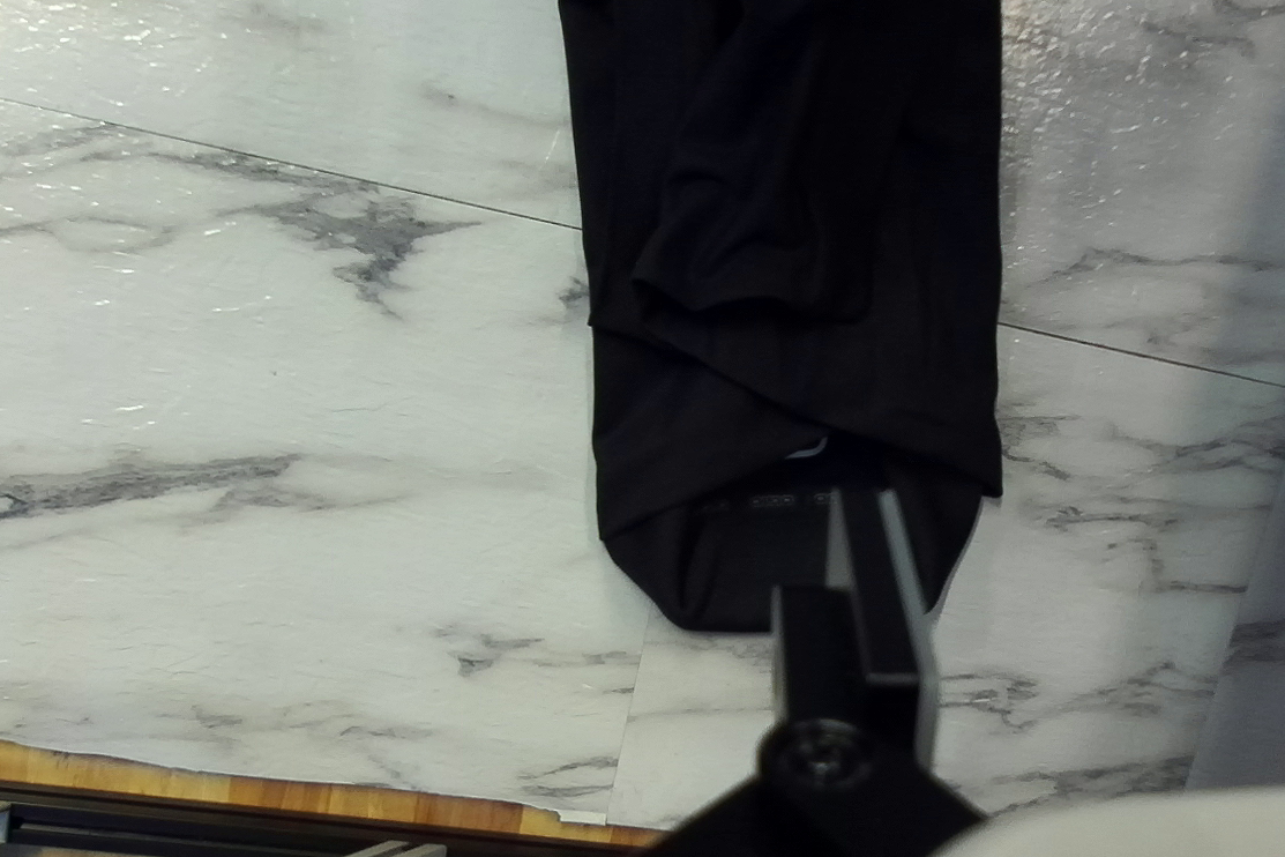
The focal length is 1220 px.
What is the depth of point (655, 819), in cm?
60.3
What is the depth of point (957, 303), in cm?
55.2
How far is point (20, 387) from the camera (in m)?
0.502
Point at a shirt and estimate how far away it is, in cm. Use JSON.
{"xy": [777, 232], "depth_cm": 49.9}
